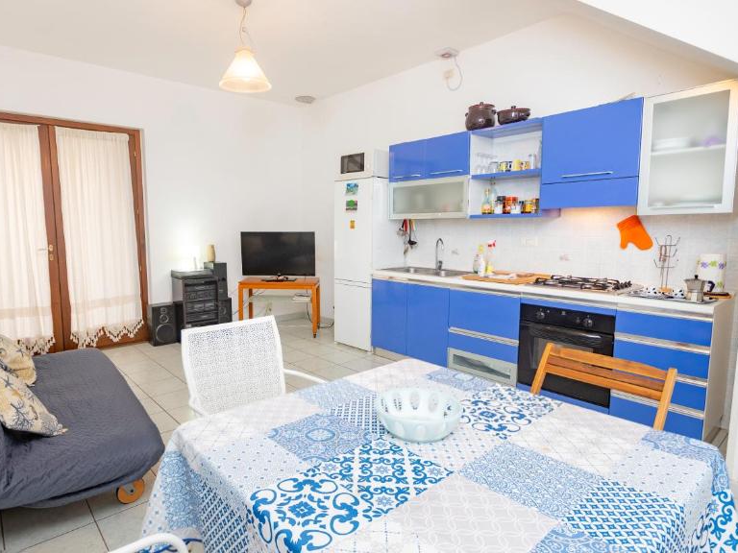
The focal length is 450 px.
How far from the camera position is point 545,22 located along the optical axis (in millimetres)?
3672

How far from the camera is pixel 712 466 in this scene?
1220mm

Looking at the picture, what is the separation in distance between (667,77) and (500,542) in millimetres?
3351

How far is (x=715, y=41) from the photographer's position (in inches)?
88.2

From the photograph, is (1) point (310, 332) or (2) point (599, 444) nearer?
(2) point (599, 444)

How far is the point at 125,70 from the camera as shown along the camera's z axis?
4.40m

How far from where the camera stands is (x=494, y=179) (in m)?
3.98

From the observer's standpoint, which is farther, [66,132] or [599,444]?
[66,132]

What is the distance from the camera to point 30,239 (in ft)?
13.1

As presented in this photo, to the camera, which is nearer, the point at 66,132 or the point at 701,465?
the point at 701,465

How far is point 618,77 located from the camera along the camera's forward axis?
3.34 meters

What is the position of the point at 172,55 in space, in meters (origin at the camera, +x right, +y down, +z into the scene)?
(-1.82, -2.04, 4.03)

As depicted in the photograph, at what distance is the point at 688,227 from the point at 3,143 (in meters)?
5.47

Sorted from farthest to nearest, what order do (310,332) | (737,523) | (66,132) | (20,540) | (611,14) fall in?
(310,332) > (66,132) > (611,14) > (20,540) > (737,523)

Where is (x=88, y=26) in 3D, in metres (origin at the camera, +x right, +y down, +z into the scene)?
(-2.21, -1.97, 3.38)

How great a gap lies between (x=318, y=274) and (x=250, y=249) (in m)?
1.03

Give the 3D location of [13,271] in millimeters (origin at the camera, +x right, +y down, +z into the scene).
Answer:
(-3310, -49, 3935)

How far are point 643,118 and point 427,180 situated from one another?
1667 mm

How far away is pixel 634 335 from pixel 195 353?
253cm

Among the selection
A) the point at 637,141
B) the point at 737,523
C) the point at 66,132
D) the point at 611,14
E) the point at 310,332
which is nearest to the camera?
the point at 737,523

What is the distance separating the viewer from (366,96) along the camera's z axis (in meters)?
5.09

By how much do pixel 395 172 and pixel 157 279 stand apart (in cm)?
281

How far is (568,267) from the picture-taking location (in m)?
3.69
